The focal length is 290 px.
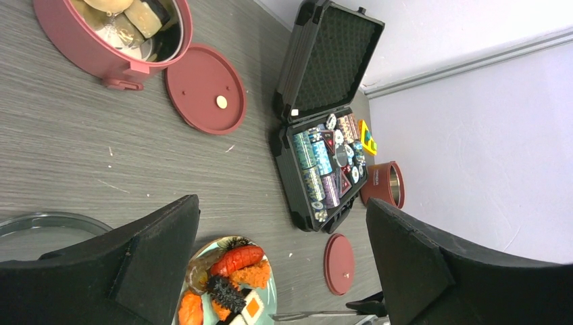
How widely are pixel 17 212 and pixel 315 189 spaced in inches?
16.70

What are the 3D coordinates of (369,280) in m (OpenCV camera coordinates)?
(0.244, 0.339, 0.850)

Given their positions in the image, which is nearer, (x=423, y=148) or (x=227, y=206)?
(x=227, y=206)

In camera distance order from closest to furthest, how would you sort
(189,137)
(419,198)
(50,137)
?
(50,137)
(189,137)
(419,198)

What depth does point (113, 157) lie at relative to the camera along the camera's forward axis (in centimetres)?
33.4

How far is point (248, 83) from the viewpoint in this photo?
1.794 feet

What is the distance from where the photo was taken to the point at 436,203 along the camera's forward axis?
91.3cm

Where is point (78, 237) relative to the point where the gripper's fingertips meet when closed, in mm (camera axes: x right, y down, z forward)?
(-209, 57, 144)

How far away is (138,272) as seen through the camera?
0.287ft

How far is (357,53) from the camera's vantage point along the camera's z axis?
0.684m

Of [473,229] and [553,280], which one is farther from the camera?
[473,229]

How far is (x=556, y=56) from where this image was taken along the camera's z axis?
2.644 feet

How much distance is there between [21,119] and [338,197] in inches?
21.05

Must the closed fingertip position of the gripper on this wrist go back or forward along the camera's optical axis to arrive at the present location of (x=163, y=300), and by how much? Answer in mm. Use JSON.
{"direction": "back", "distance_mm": 43}

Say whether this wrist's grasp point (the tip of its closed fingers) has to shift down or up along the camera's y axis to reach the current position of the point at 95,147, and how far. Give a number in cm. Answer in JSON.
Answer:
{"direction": "up", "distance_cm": 3.7}

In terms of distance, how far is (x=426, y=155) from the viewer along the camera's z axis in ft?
3.129

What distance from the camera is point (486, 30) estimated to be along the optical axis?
2.563 ft

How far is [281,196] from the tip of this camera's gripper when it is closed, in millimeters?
428

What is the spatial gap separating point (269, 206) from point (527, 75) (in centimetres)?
85.2

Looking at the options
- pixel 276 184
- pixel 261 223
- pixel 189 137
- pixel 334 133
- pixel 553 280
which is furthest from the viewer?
pixel 334 133

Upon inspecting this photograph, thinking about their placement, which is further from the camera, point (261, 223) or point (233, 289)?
point (261, 223)

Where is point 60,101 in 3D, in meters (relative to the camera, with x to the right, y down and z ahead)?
(-0.235, -0.065, 0.301)

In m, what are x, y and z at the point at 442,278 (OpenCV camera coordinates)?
(0.041, 0.030, 0.076)

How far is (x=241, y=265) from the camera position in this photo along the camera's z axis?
1.376ft

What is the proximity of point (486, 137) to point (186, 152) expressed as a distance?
0.867 meters

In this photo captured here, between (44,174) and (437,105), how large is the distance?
1.022 metres

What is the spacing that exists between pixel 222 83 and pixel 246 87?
0.066 m
